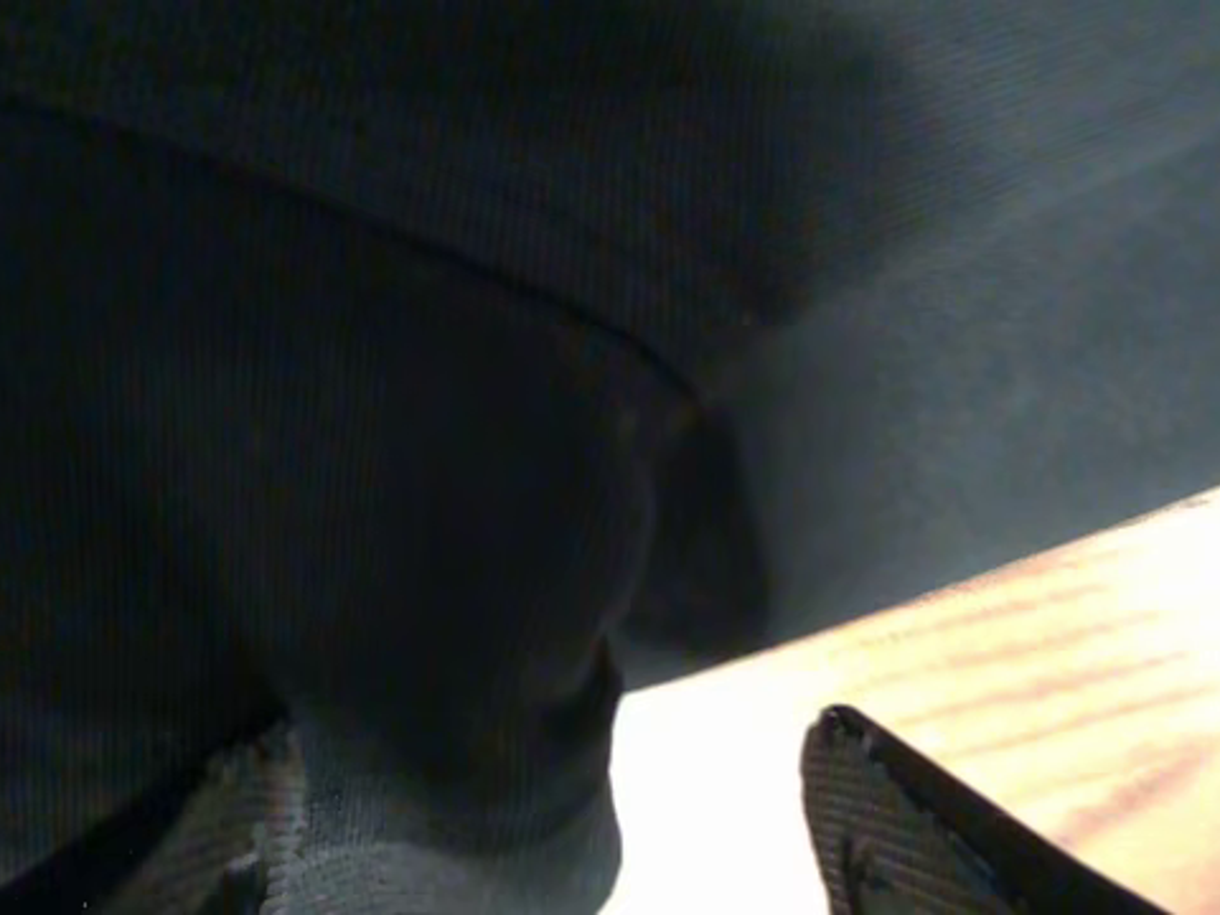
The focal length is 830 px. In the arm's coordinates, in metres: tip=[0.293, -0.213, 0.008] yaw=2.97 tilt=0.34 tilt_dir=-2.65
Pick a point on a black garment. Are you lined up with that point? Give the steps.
Black garment: pixel (263, 296)
Spot straight below the gripper: (521, 692)
Error right in the picture ≈ -0.028 m
Error up in the picture ≈ 0.051 m
Picture right, in the arm's axes = (cos(yaw), sin(yaw)) = (cos(2.97), sin(2.97)) = (-0.985, 0.171)
Picture up, in the arm's axes = (-sin(yaw), cos(yaw)) = (-0.171, -0.985)
Move = error right × picture right + error up × picture up = -0.028 × (-0.985, 0.171) + 0.051 × (-0.171, -0.985) = (0.019, -0.055) m
Target = tip + move = (0.293, -0.213) + (0.019, -0.055) = (0.312, -0.268) m
Distance to move = √(0.019² + (-0.055)²) = 0.058 m
Lined up (within 0.02 m)? 0.058 ≥ 0.02, so no
